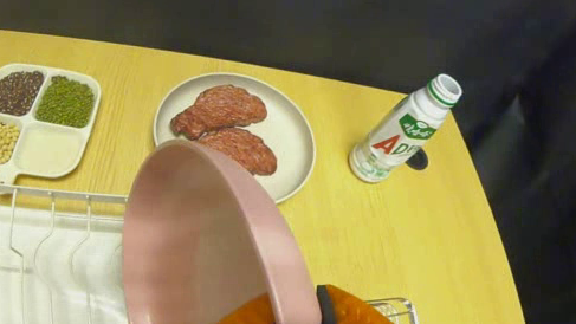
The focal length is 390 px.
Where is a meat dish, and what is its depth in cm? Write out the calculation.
Pixel: (238, 133)
Edge pixels: (213, 131), (276, 167)
Apparent size = √((276 - 213)² + (167 - 131)²) = 73 px
Real size ≈ 9.0 cm
Depth = focal length × real size / apparent size = 390 × 9.0 / 73 = 48.1 cm
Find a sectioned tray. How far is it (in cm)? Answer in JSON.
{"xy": [34, 121], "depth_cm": 36.3}
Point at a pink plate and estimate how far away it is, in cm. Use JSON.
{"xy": [200, 253], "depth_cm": 21.5}
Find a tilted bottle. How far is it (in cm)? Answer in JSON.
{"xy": [401, 133], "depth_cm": 43.9}
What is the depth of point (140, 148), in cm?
42.1
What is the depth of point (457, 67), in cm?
71.0
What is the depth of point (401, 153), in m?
0.459
